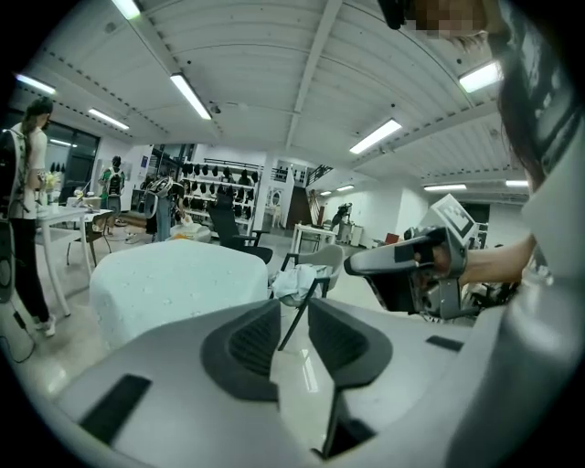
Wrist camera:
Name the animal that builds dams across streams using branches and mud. The beaver builds dams from branches and mud.
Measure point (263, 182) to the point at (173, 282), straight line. ~3.58 m.
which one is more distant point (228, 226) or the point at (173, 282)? Point (228, 226).
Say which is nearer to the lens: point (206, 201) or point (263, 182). Point (206, 201).
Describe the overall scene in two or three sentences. This is a wide fisheye view of a bright indoor workspace with a white ceiling, long strip lights and a shiny pale floor. Dark gripper jaws are at the bottom, with a pale rounded surface and chairs beyond them, and shelves of dark items stand along the back. A person stands by a white table on the left, while someone close by on the right reaches a hand to a dark gripper-like device.
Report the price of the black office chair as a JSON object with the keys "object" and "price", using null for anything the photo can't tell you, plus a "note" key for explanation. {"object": "black office chair", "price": null, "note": "The price can't be determined from the photo."}
